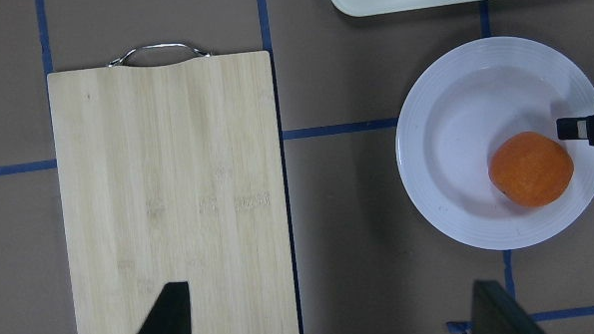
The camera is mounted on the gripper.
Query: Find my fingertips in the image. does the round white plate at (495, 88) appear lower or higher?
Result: Higher
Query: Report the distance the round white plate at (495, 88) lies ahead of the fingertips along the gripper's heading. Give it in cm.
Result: 34.8 centimetres
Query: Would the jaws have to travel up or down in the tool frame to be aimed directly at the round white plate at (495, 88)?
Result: Up
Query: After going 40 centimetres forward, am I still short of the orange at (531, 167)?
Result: No
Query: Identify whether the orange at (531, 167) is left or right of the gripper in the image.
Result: Right
